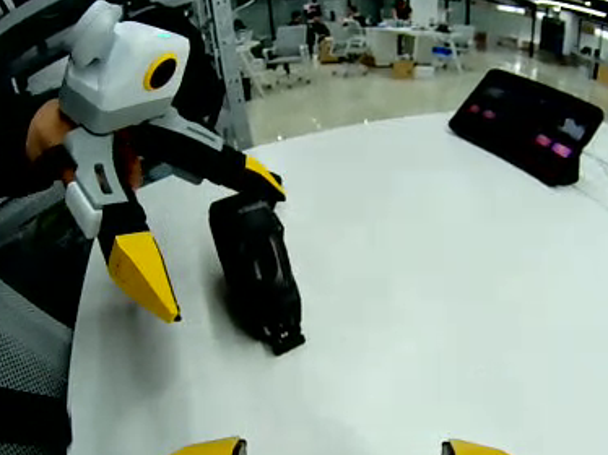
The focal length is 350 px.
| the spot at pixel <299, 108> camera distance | 2978 mm |
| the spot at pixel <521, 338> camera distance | 199 mm |
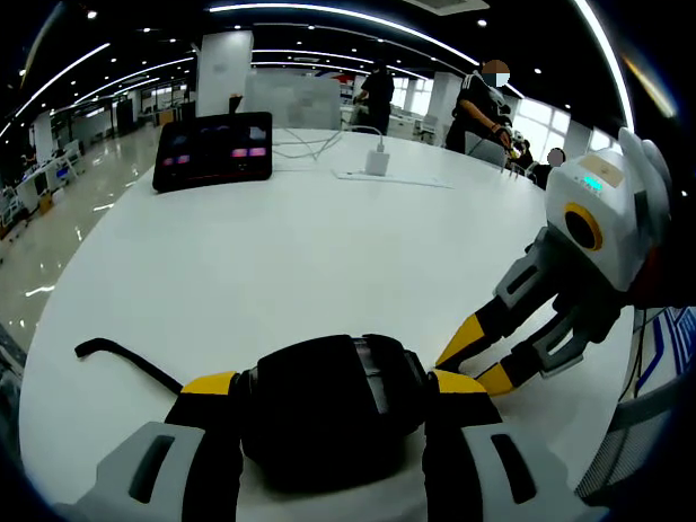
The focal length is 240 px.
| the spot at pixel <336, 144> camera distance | 703 mm |
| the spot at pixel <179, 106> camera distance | 3018 mm |
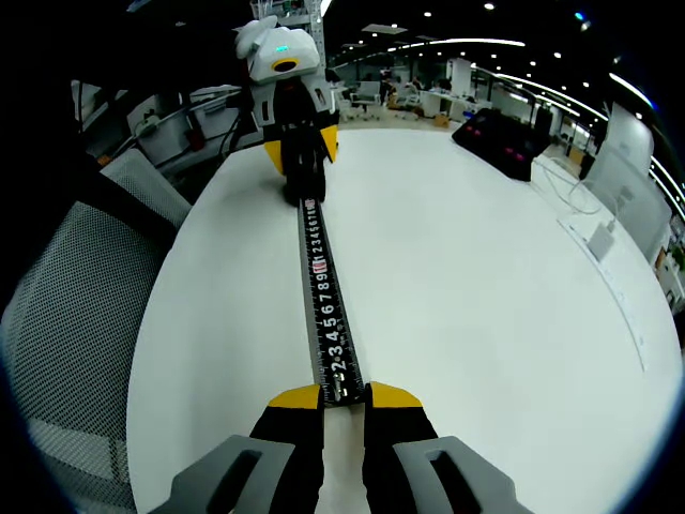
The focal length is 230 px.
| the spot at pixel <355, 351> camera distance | 140 mm |
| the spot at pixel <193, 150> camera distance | 925 mm |
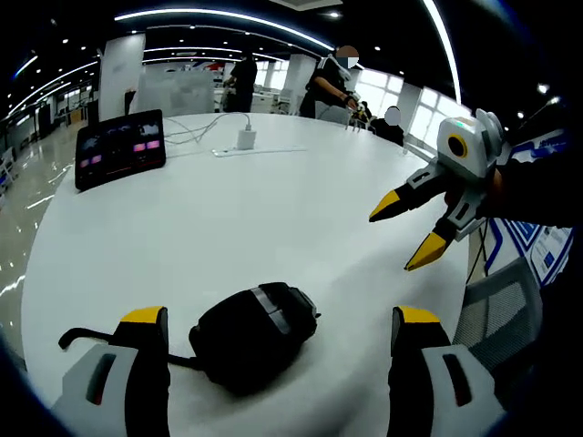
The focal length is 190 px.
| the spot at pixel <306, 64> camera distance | 4601 mm |
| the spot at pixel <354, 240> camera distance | 298 mm |
